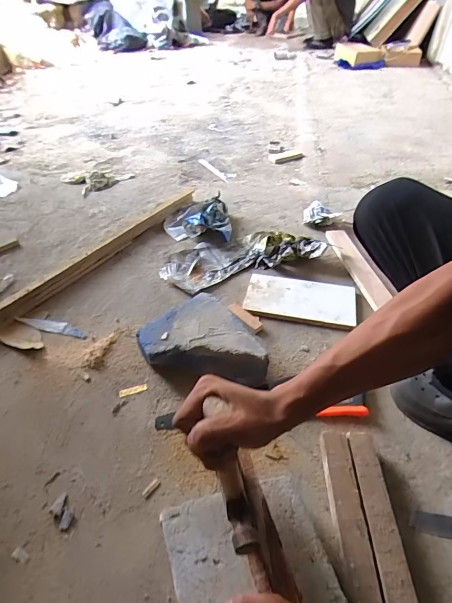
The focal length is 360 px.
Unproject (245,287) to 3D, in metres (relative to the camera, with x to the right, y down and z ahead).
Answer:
(0.051, -0.038, 0.958)

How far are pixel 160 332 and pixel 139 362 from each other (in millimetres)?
97

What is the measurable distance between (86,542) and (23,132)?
187.1cm

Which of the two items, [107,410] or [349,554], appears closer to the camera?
[349,554]

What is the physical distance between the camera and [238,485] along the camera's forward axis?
42.0cm

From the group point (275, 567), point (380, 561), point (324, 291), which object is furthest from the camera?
point (324, 291)

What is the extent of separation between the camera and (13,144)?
1682 millimetres

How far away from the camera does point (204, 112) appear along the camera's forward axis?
2.14 metres

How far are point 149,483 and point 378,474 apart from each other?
0.38 metres

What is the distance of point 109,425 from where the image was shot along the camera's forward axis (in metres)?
0.69

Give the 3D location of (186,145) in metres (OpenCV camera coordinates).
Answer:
(-0.192, -0.757, 1.731)

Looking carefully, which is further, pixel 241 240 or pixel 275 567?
pixel 241 240

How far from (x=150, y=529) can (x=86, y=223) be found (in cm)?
94.0

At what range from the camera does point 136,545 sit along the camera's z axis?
55.4 cm

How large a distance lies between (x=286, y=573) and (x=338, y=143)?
178.2 centimetres

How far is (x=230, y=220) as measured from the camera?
115.8 cm

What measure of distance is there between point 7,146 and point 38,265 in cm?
100.3

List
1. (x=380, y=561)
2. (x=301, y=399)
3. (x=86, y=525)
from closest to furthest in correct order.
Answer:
(x=301, y=399), (x=380, y=561), (x=86, y=525)

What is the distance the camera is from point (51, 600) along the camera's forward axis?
50.8cm

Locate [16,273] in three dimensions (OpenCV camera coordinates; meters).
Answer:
(-0.584, -0.079, 1.005)

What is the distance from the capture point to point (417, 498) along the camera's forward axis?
59.2 cm

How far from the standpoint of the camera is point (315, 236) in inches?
41.40
